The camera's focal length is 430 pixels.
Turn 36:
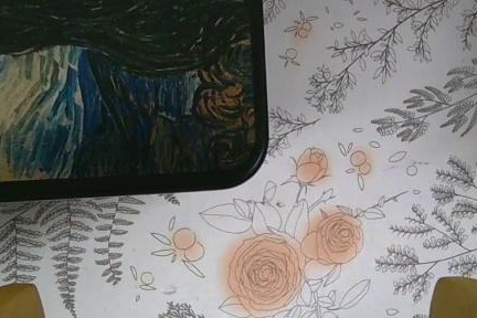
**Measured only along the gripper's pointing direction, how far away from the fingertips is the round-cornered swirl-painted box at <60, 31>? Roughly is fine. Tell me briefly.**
I'd say 5 cm.

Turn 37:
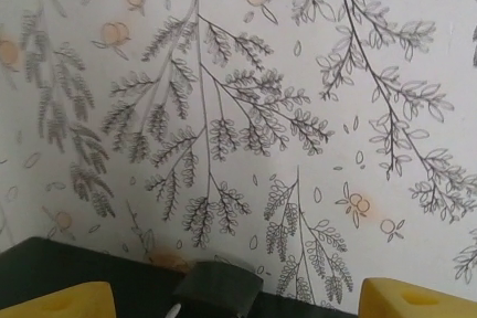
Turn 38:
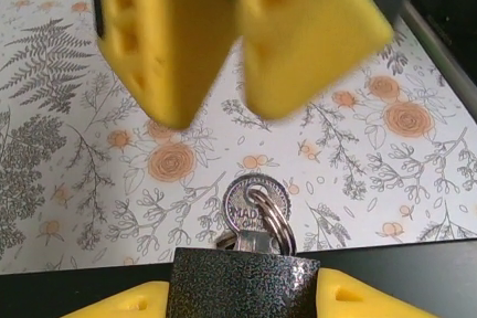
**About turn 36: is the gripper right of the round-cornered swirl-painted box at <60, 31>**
Yes.

